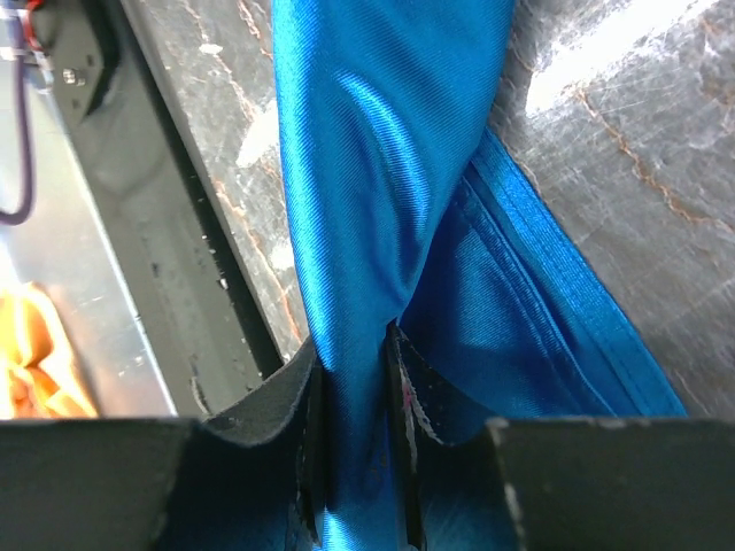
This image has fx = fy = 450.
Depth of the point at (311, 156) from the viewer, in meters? 0.096
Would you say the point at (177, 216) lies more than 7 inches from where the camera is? Yes
